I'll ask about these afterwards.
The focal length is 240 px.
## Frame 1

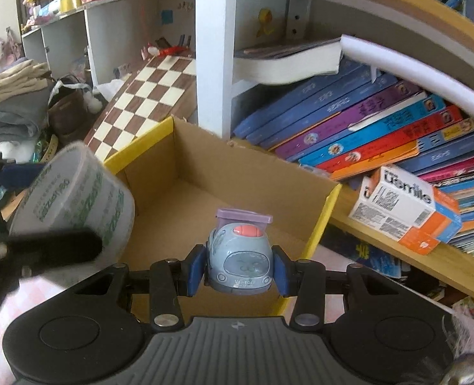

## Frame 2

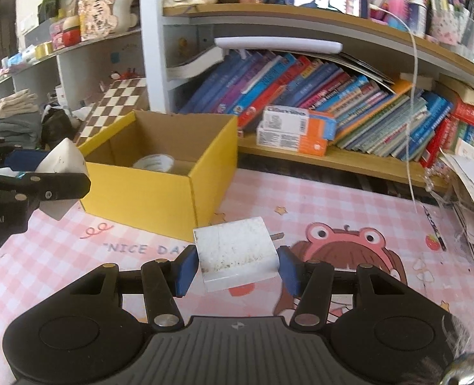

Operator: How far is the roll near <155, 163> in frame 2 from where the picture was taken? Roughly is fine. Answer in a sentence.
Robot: The distance from the camera to the roll near <155, 163> in frame 2 is 458 millimetres.
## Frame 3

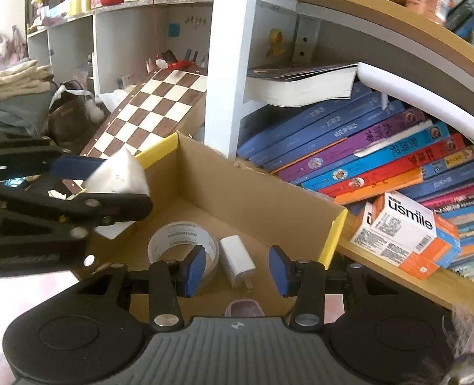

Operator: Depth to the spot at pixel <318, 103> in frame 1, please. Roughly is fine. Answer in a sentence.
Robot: From where the picture was taken, the spot at pixel <318, 103> in frame 1 is about 293 millimetres away.
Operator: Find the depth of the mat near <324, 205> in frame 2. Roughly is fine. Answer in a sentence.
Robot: The camera is separated from the mat near <324, 205> in frame 2 by 411 millimetres.
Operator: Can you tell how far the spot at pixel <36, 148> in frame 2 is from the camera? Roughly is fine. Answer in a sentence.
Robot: Seen from the camera, the spot at pixel <36, 148> in frame 2 lies at a depth of 426 millimetres.
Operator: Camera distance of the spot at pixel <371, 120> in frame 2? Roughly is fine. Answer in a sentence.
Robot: The spot at pixel <371, 120> in frame 2 sits 440 millimetres from the camera.
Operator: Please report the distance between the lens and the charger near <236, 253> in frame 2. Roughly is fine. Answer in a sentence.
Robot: The estimated depth of the charger near <236, 253> in frame 2 from the camera is 134 millimetres.
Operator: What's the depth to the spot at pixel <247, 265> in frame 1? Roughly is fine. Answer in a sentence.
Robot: Seen from the camera, the spot at pixel <247, 265> in frame 1 lies at a depth of 116 millimetres.
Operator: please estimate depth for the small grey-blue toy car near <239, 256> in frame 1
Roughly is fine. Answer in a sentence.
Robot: The camera depth at the small grey-blue toy car near <239, 256> in frame 1 is 116 millimetres.
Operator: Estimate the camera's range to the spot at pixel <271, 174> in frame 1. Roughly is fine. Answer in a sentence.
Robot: Along the camera's viewing axis, the spot at pixel <271, 174> in frame 1 is 276 millimetres out.
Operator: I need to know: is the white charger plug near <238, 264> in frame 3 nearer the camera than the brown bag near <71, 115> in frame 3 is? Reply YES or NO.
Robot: YES
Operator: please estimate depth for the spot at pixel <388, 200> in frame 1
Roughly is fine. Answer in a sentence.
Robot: Looking through the camera, the spot at pixel <388, 200> in frame 1 is about 251 millimetres away.
